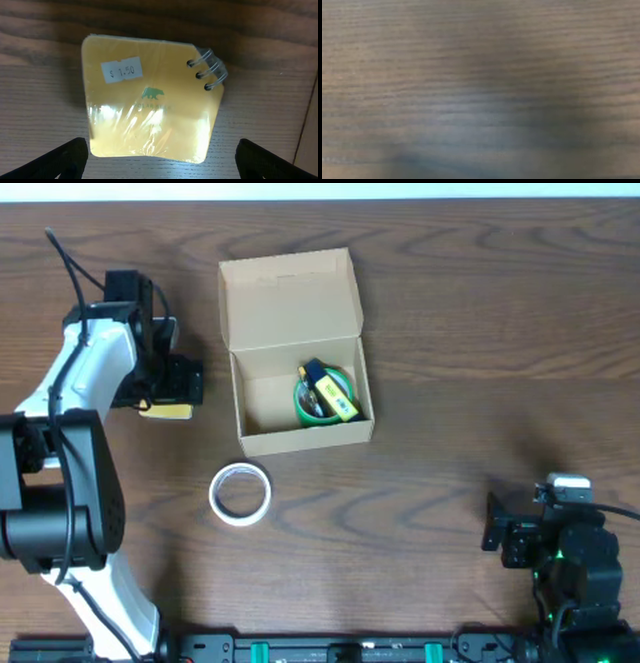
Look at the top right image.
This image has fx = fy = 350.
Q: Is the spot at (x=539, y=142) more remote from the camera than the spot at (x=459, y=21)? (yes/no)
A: No.
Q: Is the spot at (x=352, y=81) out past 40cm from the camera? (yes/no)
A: No.
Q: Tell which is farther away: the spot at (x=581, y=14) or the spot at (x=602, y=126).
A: spot at (x=581, y=14)
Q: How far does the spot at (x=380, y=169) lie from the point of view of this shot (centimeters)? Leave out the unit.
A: 17.9
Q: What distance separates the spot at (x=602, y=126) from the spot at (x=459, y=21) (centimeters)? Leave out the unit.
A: 10.6
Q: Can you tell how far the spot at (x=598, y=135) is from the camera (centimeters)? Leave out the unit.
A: 20.1
